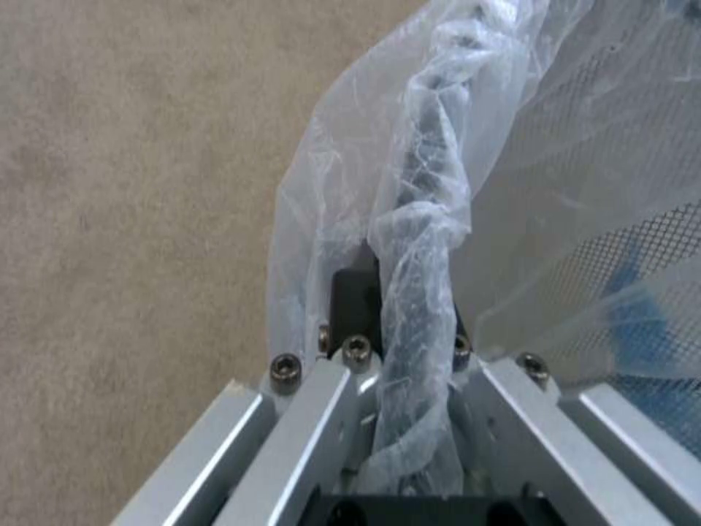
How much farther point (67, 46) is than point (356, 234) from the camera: 38 cm.
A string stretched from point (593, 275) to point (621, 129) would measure 7 cm.
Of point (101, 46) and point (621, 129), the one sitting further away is point (101, 46).
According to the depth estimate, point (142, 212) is 43 cm from the camera.
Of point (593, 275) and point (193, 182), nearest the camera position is point (593, 275).
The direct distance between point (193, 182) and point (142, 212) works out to 7 cm.
